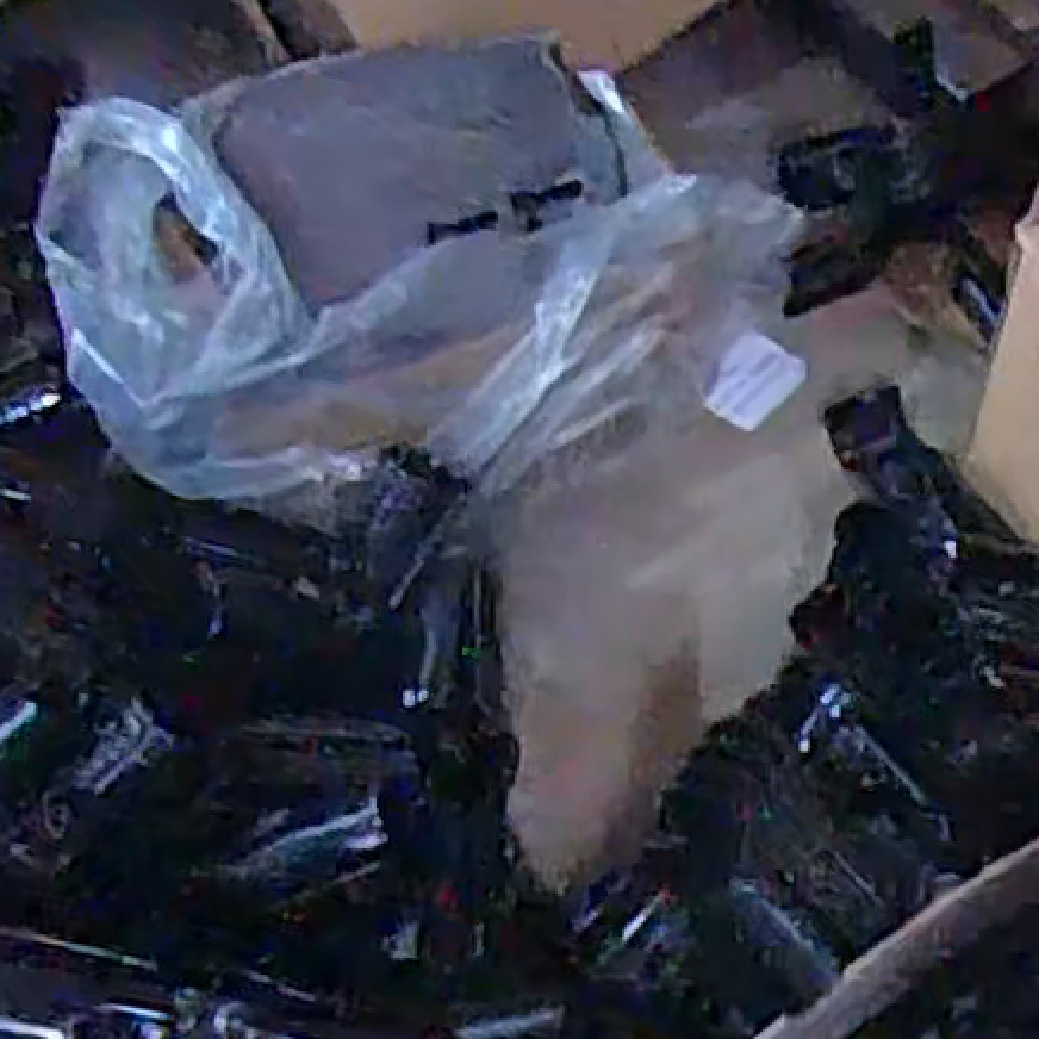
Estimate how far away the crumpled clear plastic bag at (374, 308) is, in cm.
57.0
